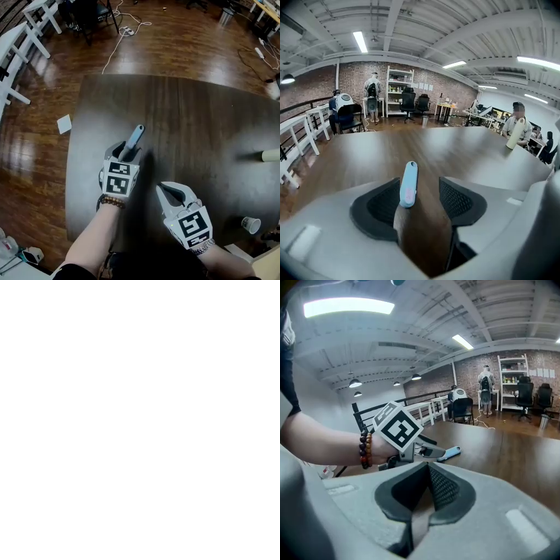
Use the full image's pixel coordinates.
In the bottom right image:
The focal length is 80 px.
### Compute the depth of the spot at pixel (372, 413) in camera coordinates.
517.2 cm

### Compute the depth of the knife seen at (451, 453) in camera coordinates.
29.4 cm

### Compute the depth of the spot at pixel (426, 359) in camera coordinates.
356.4 cm

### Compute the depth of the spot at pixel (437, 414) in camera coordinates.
334.4 cm

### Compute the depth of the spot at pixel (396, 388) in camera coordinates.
548.3 cm

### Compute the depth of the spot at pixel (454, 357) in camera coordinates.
338.9 cm

